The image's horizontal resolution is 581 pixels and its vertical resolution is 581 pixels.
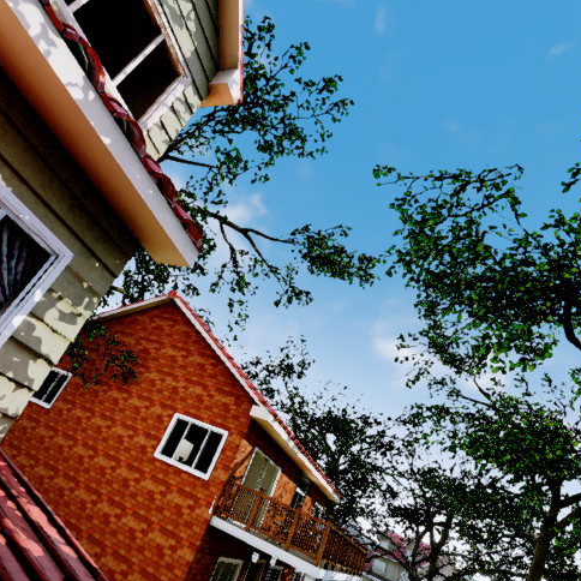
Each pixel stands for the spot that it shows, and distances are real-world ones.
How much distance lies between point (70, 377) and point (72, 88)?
541 inches

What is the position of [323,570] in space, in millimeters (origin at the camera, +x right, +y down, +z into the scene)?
(760, 6712, 8960)

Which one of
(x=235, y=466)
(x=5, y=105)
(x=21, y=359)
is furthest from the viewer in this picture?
(x=235, y=466)

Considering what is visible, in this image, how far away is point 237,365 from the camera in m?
12.1

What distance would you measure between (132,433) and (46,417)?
3.84 metres

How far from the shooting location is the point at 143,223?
11.9 ft

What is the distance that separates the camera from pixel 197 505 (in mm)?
9911

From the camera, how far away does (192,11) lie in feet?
13.8

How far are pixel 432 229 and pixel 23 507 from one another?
27.7 feet

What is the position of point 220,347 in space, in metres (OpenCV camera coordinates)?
(-2.37, 1.92, 12.53)

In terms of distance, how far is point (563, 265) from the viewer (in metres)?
7.19

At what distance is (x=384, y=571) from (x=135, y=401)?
173 ft

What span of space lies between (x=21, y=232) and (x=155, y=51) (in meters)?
3.41

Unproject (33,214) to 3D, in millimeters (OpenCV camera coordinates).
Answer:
(-2030, -593, 2916)

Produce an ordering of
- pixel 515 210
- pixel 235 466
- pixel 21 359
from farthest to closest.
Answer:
pixel 235 466 → pixel 515 210 → pixel 21 359

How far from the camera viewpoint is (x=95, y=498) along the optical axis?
10669 millimetres

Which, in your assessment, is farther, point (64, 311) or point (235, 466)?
point (235, 466)

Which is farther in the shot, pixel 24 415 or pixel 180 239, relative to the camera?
pixel 24 415

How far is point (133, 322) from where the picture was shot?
14598 millimetres

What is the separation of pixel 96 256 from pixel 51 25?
1767 millimetres

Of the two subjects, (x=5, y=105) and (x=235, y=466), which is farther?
(x=235, y=466)

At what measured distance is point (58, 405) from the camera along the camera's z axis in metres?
13.1

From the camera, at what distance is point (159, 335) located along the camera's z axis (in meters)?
13.9
